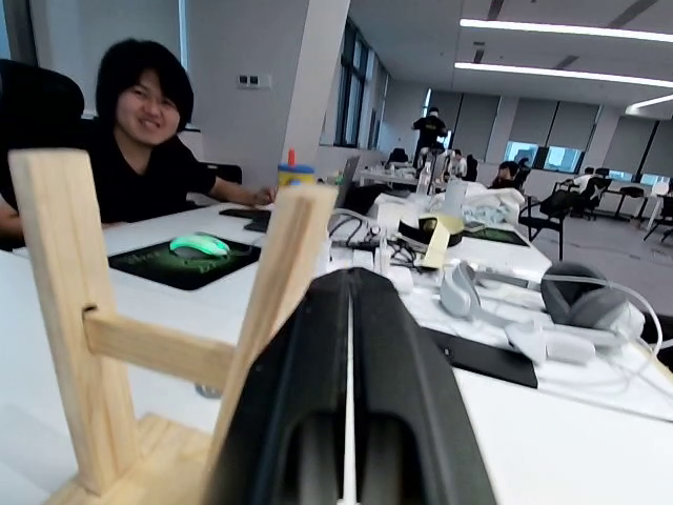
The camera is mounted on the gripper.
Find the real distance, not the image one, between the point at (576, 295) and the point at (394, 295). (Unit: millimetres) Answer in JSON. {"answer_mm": 660}
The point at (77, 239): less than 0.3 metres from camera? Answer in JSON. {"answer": true}
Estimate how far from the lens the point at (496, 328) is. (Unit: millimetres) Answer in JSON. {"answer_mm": 526}
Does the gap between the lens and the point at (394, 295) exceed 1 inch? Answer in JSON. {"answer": true}
